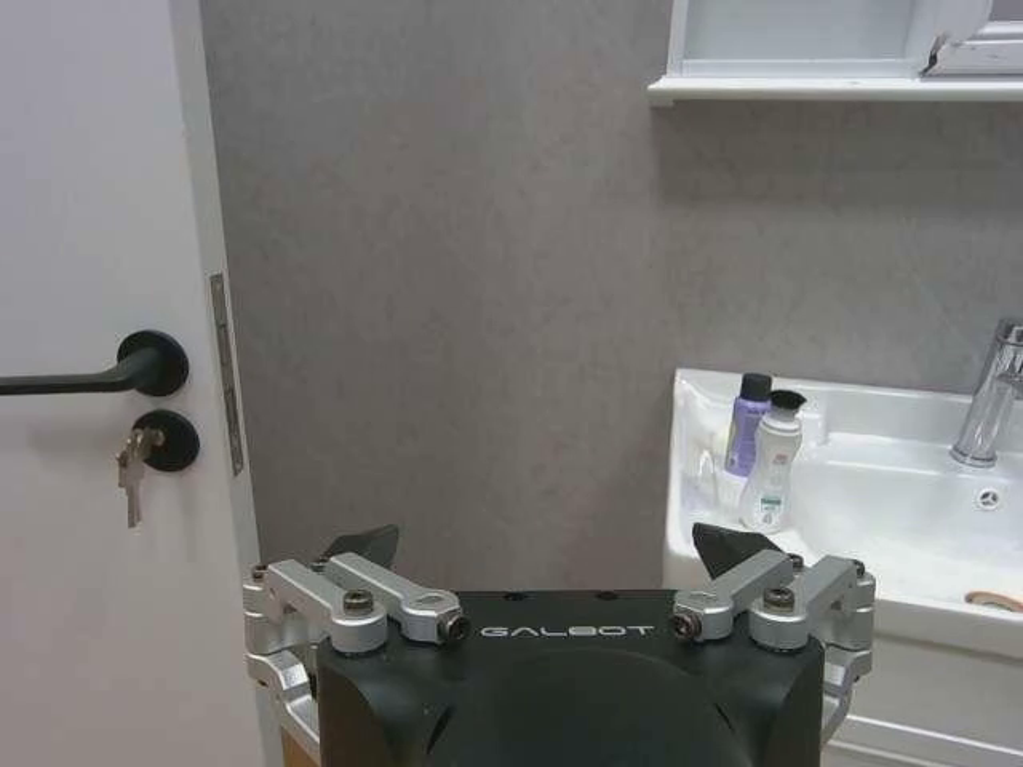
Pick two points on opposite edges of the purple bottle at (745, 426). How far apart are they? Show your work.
Actual size ~ 12.9 cm
Edges: (732, 474), (760, 374)
Size in the image = sqrt((760 - 732)**2 + (474 - 374)**2) = 104 px
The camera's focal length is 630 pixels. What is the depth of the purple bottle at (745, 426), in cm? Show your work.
Distance from the camera = focal length * actual size / size in the image = 630 * 12.9 / 104 = 78.1 cm
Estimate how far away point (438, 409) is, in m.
1.09
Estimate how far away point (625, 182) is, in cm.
89.6
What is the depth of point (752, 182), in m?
0.86
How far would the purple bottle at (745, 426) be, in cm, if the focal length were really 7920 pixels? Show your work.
Distance from the camera = focal length * actual size / size in the image = 7920 * 12.9 / 104 = 982.4 cm
